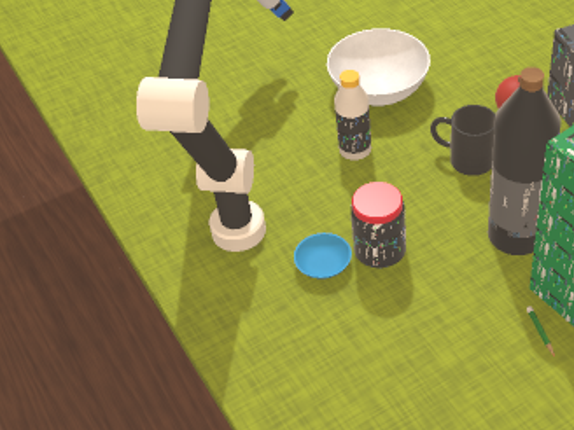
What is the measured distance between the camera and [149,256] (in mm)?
1512

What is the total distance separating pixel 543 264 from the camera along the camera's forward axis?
132.3 centimetres

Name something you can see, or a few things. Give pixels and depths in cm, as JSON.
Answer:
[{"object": "jar", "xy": [378, 224], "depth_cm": 137.4}, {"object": "bowl", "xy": [382, 63], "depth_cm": 174.1}, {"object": "bottle", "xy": [352, 117], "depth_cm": 153.3}]

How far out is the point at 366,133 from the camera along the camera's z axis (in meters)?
1.57

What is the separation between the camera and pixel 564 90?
157.6 cm

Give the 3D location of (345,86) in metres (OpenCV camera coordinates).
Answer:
(0.091, -0.197, 1.504)

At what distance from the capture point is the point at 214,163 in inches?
52.12

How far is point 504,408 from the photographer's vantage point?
49.87 inches

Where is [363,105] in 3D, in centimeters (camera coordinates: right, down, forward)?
(11.9, -17.1, 152.4)

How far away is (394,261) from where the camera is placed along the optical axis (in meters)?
1.44

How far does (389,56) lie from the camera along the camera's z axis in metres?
1.74
